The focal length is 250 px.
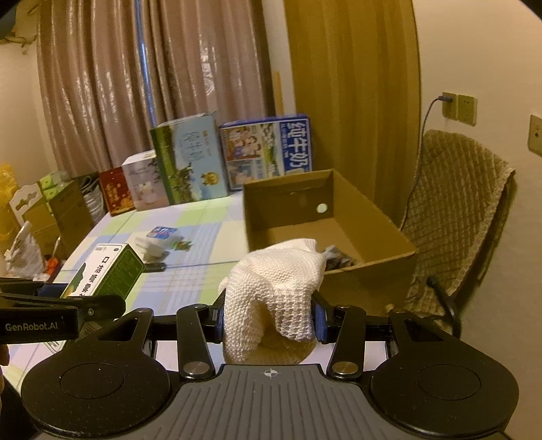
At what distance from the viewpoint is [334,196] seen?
583mm

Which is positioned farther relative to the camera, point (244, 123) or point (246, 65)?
point (246, 65)

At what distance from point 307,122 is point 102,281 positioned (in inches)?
27.38

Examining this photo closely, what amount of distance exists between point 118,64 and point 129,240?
1440mm

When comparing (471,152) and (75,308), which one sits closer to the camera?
(75,308)

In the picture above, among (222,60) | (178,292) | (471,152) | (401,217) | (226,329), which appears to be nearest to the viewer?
(226,329)

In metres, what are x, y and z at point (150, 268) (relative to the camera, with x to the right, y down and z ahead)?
(-0.272, 0.079, 0.528)

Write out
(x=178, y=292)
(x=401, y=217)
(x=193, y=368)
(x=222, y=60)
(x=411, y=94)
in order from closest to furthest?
(x=193, y=368), (x=178, y=292), (x=411, y=94), (x=401, y=217), (x=222, y=60)

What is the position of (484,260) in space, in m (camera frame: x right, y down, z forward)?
(0.637, 0.079, 0.553)

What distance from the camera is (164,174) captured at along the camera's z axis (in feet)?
2.438

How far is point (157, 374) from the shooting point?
5.1 cm

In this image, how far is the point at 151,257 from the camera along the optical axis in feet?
1.858

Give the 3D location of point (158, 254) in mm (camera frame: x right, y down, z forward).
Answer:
(-263, 48, 550)

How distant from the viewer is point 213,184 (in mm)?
781

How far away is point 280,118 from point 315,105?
161 millimetres

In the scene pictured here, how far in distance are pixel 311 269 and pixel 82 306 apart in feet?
0.469

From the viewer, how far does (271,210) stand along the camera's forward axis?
589 millimetres

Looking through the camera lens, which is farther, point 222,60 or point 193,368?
point 222,60

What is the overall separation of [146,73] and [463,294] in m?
2.006

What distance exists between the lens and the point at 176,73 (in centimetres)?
129.2

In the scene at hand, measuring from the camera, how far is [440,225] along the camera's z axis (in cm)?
69.4

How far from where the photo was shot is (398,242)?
0.325 metres

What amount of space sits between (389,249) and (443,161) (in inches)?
21.39
